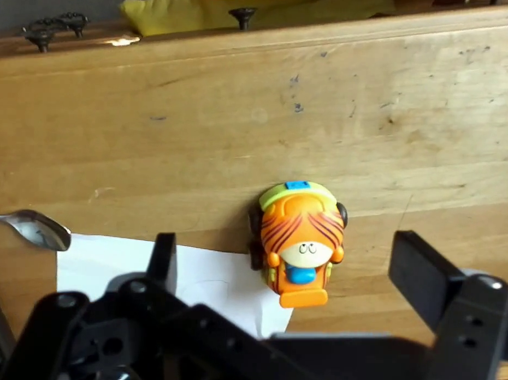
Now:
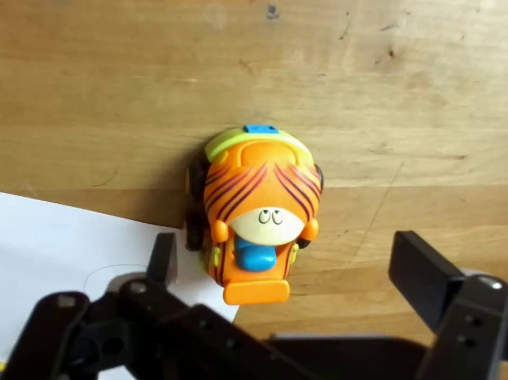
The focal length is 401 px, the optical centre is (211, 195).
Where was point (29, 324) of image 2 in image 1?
on the gripper
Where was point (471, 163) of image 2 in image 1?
[471, 189]
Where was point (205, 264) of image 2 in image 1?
[265, 279]
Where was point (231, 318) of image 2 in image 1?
[287, 317]
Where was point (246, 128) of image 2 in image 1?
[286, 185]
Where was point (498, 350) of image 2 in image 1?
on the gripper
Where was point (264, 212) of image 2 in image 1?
[303, 246]
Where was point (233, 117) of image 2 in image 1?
[277, 176]
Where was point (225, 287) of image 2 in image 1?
[280, 295]
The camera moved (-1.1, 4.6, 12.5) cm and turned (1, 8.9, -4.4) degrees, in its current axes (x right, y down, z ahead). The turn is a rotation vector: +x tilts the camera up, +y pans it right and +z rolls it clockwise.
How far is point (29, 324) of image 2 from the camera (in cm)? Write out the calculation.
In image 1: it moves with the camera, so can't triangulate
Depth ~ 10.0 cm
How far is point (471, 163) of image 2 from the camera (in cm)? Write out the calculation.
In image 1: (471, 189)
Lens distortion: small
Corrected for the turn = (471, 189) rotated by (-1, -8.9, 4.4) degrees = (390, 212)
Parallax in x = 390 - 471 = -81 px
Pixels from centre = 390 - 211 = 179 px
Depth = (focal length * move right - pixels from centre * move ahead) / parallax = (401 * (-1.1) - 179 * 12.5) / (-81) = (-441.1 - 2237.5) / (-81) = -2678.6 / (-81) = 33.1 cm
